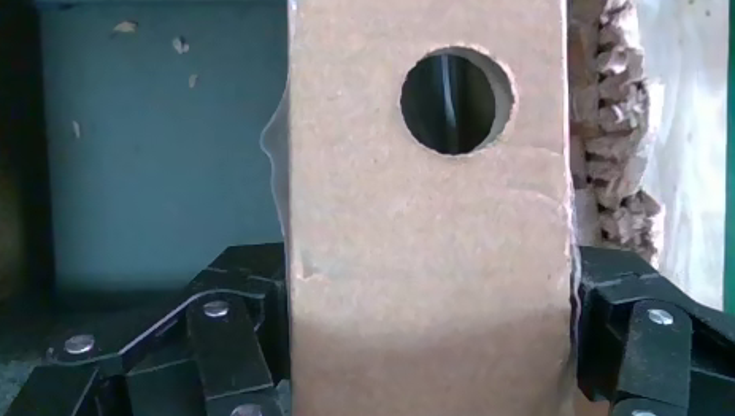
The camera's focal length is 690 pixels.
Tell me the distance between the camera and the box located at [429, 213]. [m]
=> Roughly 0.123 metres.
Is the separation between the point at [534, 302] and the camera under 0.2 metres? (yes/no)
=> Yes.
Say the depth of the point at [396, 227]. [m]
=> Roughly 0.123 metres.
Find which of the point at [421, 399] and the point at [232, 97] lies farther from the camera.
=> The point at [232, 97].
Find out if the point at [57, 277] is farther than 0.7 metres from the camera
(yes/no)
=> No.
